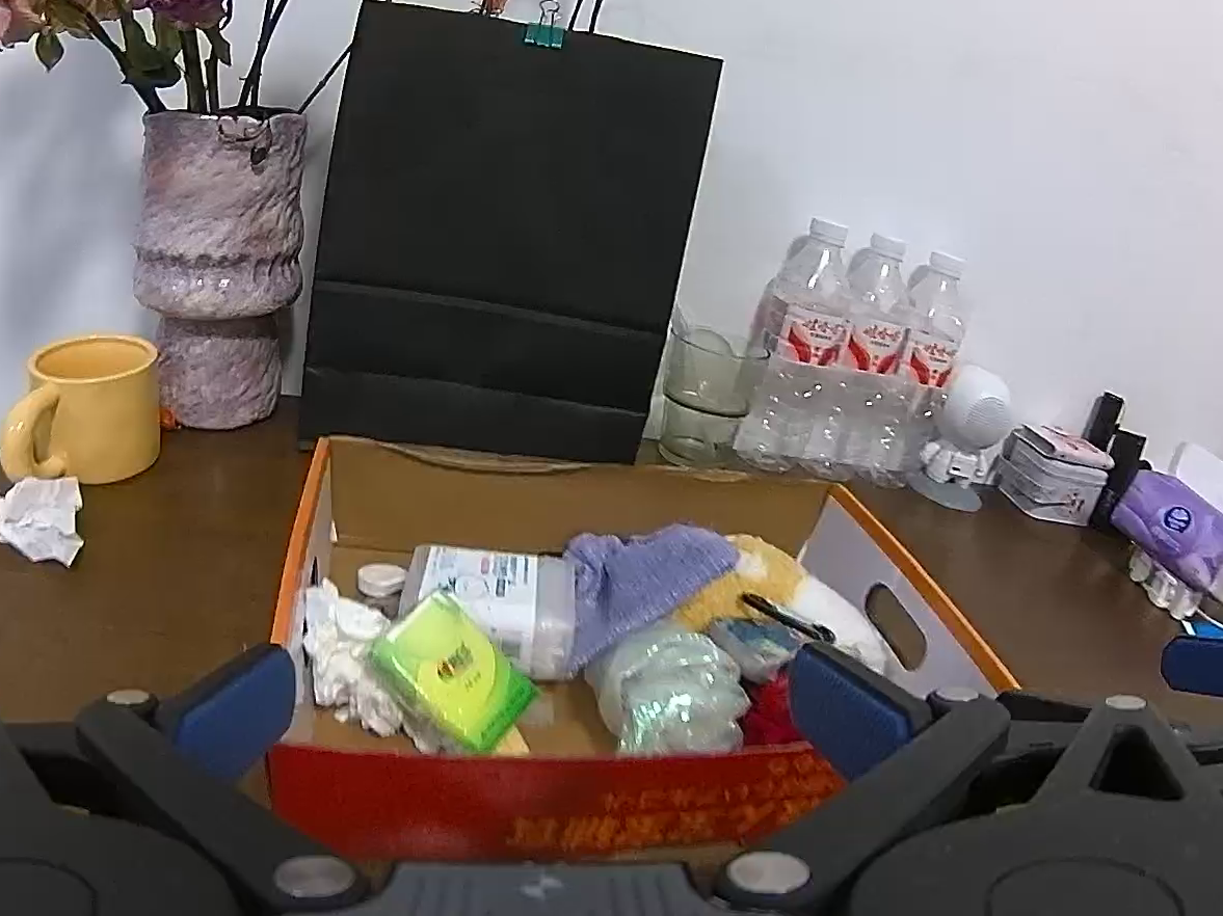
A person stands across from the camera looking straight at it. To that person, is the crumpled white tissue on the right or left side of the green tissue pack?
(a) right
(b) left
(a) right

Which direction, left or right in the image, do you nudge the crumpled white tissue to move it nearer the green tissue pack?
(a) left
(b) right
(b) right

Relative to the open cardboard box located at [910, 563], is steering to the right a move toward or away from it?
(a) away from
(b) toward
(b) toward

